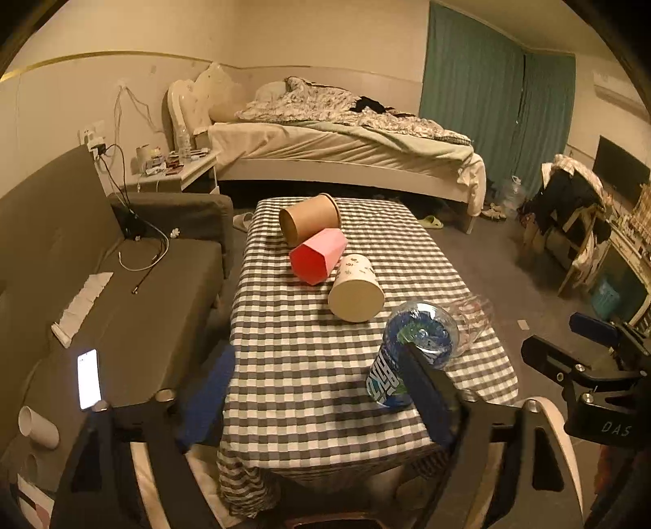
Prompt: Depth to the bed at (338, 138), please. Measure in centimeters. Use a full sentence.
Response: The distance from the camera to the bed at (338, 138) is 128.5 cm.

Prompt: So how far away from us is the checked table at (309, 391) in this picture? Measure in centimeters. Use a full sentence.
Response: The z-distance from the camera to the checked table at (309, 391) is 25.5 cm.

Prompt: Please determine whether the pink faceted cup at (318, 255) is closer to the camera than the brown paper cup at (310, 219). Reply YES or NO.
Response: YES

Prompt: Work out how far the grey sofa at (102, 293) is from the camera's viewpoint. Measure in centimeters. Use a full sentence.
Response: From the lens, the grey sofa at (102, 293) is about 57.0 cm away.

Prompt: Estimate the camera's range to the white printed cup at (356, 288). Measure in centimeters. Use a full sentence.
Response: The camera is separated from the white printed cup at (356, 288) by 30.3 cm.

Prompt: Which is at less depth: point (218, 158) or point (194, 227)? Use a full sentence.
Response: Looking at point (218, 158) and point (194, 227), the camera sits closer to point (194, 227).

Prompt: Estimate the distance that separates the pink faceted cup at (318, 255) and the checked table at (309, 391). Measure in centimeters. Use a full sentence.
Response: The actual distance between the pink faceted cup at (318, 255) and the checked table at (309, 391) is close to 18.1 cm.

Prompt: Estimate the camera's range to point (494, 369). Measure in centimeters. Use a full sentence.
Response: Relative to the camera, point (494, 369) sits at a depth of 27.2 cm.

